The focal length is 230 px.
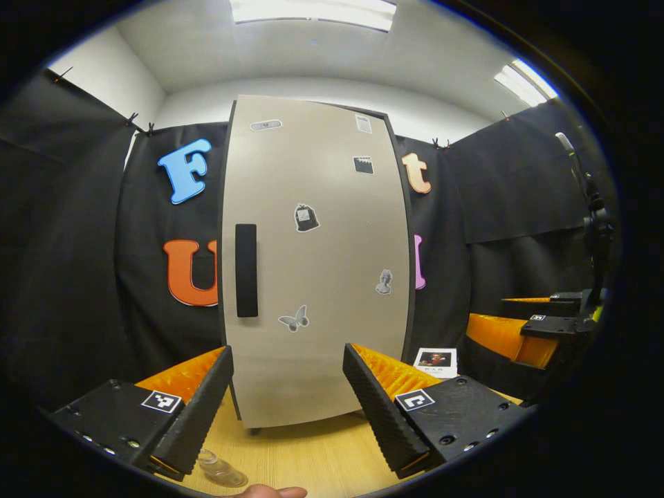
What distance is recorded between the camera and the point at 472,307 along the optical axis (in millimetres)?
884

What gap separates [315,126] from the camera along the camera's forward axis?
1.278ft

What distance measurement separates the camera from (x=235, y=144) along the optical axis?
338 mm

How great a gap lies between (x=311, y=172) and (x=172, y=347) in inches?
33.90

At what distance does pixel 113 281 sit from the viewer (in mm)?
536

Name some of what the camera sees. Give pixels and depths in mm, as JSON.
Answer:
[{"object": "black bar handle", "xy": [247, 271], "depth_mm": 319}]

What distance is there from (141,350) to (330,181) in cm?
100.2

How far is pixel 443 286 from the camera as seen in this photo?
917mm

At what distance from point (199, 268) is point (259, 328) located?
0.507 metres

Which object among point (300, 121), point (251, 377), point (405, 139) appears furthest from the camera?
point (405, 139)

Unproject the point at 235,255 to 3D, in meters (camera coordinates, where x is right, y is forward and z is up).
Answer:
(-0.149, 0.320, -0.012)

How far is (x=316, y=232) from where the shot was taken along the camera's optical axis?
1.201 ft

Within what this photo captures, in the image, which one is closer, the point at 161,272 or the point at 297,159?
the point at 297,159

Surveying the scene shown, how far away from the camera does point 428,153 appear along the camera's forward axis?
1027 millimetres

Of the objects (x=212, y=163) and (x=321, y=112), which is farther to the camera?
(x=212, y=163)

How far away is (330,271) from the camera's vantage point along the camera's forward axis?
368 mm

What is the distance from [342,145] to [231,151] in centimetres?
21.6

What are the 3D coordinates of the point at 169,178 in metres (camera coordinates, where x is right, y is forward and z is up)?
(-0.689, 0.727, 0.364)
